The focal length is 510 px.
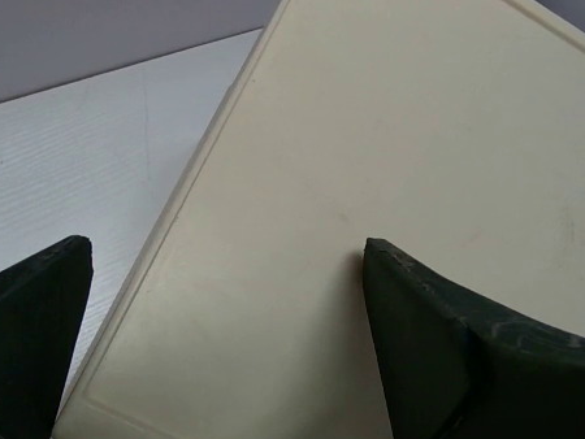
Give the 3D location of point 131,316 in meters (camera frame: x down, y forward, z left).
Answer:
(0.024, 0.124, 0.040)

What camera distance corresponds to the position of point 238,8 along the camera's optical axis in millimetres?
426

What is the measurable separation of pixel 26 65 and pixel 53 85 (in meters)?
0.040

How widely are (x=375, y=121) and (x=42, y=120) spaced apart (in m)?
0.293

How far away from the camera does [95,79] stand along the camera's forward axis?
392 mm

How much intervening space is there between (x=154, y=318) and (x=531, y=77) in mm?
170

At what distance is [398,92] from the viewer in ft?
0.582

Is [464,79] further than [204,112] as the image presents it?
No

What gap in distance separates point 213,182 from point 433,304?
7.1cm

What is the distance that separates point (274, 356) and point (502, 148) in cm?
11.3

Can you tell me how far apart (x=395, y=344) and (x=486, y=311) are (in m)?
0.029

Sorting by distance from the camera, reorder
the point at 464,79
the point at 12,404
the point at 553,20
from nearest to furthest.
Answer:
the point at 12,404 → the point at 464,79 → the point at 553,20

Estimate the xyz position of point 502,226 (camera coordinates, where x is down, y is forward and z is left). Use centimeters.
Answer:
(0.2, 17.8, -7.0)

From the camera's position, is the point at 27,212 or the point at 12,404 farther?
the point at 27,212

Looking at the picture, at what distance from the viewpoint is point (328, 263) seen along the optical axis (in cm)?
14.9

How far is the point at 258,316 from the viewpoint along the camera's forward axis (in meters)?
0.137

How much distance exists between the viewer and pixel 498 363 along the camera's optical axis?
72mm

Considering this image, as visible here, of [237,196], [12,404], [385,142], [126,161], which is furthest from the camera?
[126,161]

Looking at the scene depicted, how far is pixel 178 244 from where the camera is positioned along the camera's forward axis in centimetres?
13.4

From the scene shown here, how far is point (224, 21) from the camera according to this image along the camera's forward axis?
0.432 meters

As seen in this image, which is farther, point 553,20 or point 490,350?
point 553,20

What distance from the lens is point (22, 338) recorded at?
102 mm

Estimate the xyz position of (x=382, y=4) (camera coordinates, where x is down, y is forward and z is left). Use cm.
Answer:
(-7.9, 18.7, -3.3)
